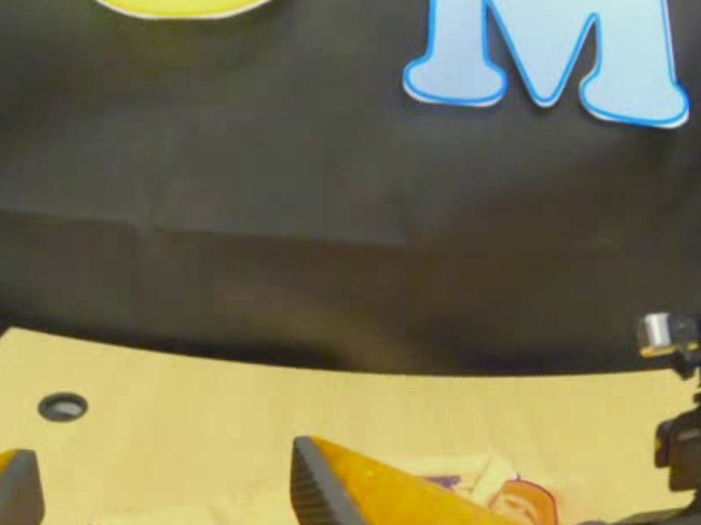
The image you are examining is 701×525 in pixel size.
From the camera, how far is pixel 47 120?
61.6cm

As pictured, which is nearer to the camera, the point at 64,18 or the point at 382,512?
the point at 382,512

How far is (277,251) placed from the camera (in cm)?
68.4

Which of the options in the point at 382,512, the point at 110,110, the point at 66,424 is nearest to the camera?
the point at 382,512

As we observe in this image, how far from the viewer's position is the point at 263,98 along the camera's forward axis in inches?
24.89

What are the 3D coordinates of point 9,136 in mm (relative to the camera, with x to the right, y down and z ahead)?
(-452, -192, 616)

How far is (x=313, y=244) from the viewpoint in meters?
0.683

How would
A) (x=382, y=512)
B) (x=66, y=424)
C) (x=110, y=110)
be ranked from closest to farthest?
(x=382, y=512)
(x=66, y=424)
(x=110, y=110)

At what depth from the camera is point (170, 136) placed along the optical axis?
25.09 inches

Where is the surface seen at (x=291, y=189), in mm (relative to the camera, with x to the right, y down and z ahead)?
(-71, -101, 663)

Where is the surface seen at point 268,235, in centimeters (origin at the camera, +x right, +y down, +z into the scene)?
(-10.1, -3.7, 67.8)

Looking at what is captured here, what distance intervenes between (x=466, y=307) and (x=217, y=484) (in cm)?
38.9

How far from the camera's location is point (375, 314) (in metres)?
0.713

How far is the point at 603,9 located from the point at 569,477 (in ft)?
2.017

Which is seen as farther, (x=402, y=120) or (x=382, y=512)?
(x=402, y=120)

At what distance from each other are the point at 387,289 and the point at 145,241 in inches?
12.60

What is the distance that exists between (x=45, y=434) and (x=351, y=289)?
0.412 m

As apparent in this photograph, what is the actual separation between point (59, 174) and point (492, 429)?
2.186 feet

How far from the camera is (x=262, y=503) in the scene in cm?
48.0

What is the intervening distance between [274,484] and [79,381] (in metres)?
0.279

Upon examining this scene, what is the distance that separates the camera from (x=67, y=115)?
24.31 inches

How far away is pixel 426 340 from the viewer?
726 mm
